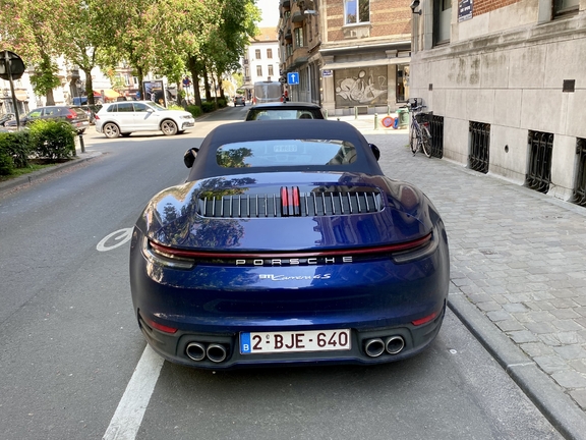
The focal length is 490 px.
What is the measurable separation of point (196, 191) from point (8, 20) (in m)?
37.2

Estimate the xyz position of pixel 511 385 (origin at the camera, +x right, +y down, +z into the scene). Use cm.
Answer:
(131, 99, 298)

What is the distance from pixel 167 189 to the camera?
3.58 meters

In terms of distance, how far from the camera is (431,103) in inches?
492

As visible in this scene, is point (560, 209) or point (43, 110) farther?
point (43, 110)

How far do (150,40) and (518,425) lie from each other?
106ft

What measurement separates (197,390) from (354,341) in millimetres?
1042

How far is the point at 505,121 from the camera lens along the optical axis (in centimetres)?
864

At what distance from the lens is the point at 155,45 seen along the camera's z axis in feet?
101

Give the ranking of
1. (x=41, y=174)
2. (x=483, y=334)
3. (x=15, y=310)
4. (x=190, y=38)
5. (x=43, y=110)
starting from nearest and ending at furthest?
(x=483, y=334) < (x=15, y=310) < (x=41, y=174) < (x=43, y=110) < (x=190, y=38)

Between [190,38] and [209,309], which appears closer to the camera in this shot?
[209,309]

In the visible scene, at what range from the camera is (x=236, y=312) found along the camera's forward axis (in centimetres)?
257

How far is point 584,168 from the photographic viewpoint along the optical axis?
6.84m

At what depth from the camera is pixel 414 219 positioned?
2829 mm

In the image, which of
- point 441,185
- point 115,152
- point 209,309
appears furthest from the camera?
point 115,152

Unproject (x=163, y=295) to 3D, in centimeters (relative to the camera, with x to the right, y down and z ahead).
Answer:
(-70, 41, 266)

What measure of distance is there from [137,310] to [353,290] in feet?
4.27

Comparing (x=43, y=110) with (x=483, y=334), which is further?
(x=43, y=110)

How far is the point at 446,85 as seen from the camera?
11.4 meters

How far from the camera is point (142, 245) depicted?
288 centimetres

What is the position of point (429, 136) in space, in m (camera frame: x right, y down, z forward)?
(3.39, -2.06, 12.29)

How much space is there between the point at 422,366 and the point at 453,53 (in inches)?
364

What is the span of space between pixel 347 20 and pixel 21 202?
28.7 m
